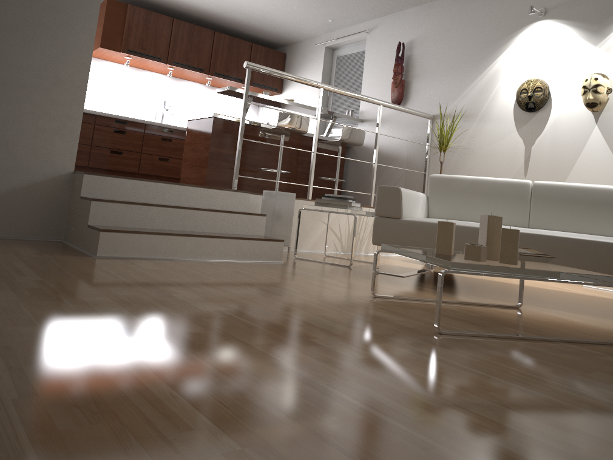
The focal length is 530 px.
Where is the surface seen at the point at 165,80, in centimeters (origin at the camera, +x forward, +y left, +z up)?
(740, 202, 213)

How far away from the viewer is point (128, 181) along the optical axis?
11.3ft

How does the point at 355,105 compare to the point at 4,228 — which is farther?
the point at 355,105

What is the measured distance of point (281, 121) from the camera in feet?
17.1

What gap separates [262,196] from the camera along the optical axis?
14.3 ft

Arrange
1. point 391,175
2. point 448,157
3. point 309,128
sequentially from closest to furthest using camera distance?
point 448,157 → point 391,175 → point 309,128

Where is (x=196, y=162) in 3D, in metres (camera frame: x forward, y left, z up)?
(5.63, 1.17, 0.72)

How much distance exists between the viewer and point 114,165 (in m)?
6.51

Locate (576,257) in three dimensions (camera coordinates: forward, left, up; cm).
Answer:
(296, -147, -14)

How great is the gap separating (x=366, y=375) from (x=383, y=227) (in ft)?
7.14

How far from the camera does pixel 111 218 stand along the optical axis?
3.15 meters

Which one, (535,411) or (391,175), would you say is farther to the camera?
(391,175)

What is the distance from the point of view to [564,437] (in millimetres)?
1102

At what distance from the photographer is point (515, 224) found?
3.67 meters

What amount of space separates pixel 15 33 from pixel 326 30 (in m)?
4.57

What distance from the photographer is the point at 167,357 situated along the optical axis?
132 cm

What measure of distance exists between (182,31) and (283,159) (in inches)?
97.0

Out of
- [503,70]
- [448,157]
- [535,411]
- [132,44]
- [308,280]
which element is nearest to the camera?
[535,411]

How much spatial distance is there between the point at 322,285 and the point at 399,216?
2.96 feet

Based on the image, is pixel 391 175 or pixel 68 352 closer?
pixel 68 352

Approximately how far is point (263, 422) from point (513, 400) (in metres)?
0.62

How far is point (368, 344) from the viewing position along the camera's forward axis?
166cm

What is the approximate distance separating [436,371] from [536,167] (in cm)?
370
